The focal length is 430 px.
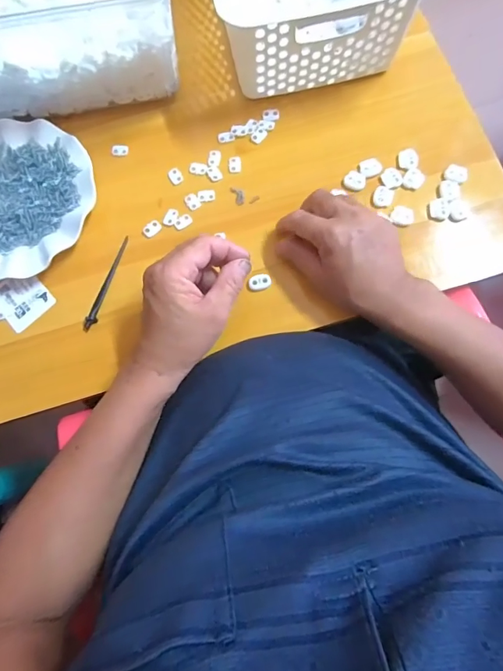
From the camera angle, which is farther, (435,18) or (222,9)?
(435,18)

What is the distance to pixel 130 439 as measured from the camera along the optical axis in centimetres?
34.4

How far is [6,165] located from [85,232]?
12.1cm

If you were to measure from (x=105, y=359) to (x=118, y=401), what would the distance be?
8.5 cm

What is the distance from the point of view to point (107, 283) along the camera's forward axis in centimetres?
43.3

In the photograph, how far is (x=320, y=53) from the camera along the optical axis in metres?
0.407

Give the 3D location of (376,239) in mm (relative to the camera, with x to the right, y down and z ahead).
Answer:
(109, -85, 365)

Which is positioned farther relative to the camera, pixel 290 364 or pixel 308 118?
pixel 308 118

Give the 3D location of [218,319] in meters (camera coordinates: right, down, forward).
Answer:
(-0.027, -0.014, 0.345)

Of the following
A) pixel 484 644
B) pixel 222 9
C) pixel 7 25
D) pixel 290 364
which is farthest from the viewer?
pixel 222 9

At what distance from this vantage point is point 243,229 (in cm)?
43.9

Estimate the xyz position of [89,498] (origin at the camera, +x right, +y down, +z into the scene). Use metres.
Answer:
(-0.122, 0.121, 0.329)

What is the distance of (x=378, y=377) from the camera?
346 mm

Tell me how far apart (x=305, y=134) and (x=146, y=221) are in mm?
199

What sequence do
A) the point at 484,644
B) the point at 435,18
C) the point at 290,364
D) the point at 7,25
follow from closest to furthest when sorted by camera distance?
the point at 484,644 → the point at 290,364 → the point at 7,25 → the point at 435,18

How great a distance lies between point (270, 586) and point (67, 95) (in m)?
0.483

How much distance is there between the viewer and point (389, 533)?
0.231m

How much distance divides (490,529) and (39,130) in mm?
533

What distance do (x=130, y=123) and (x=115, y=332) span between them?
0.808 feet

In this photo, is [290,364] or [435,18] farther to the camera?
[435,18]

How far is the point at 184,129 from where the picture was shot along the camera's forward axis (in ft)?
1.532

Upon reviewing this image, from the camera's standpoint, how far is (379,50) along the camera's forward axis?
0.430 m

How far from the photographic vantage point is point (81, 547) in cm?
32.4
